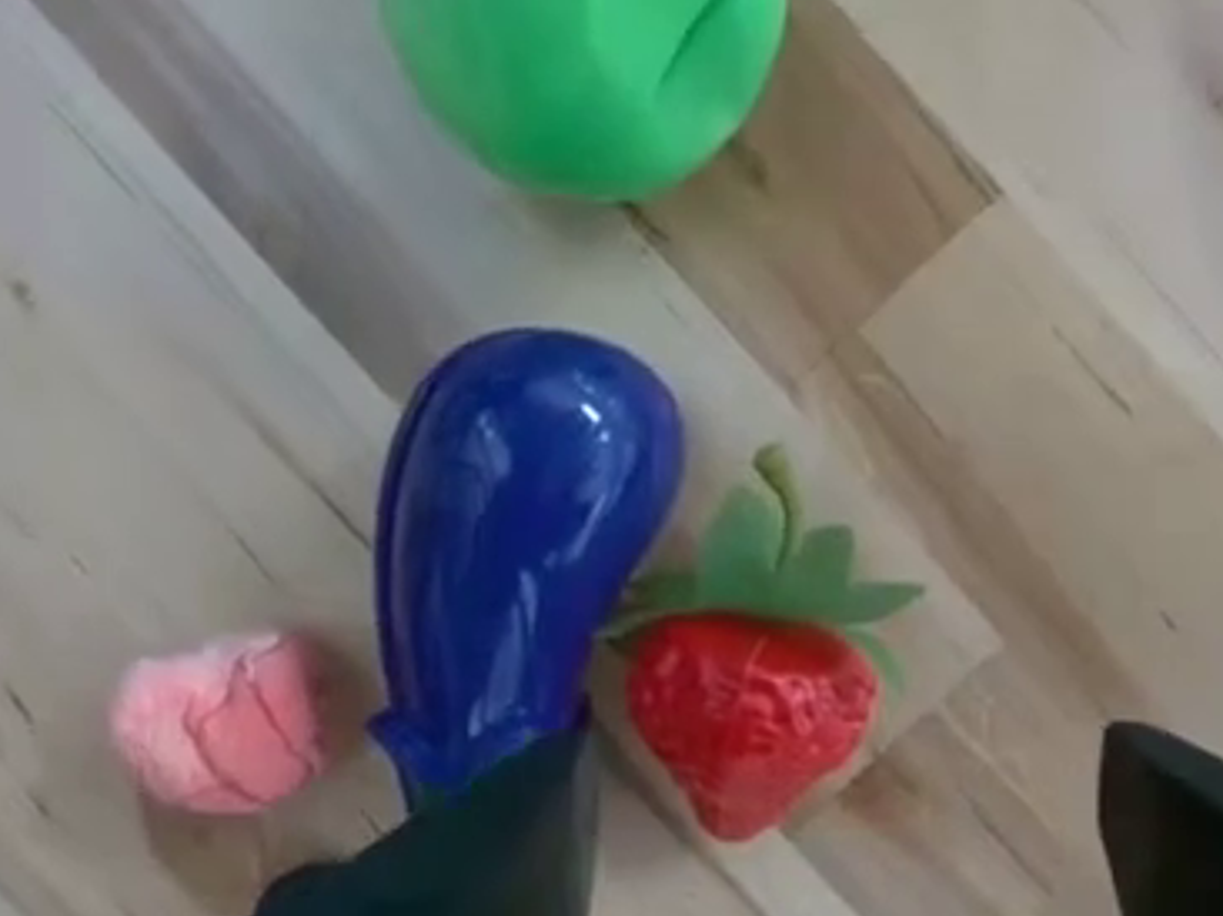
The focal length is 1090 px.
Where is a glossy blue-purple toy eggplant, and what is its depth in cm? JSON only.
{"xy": [532, 466], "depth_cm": 13.6}
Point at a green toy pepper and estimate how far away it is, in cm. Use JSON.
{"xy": [593, 78], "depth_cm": 12.4}
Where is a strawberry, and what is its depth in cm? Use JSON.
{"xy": [756, 660], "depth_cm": 14.3}
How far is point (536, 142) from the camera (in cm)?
12.9
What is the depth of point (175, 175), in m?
0.161
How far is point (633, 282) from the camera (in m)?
0.160
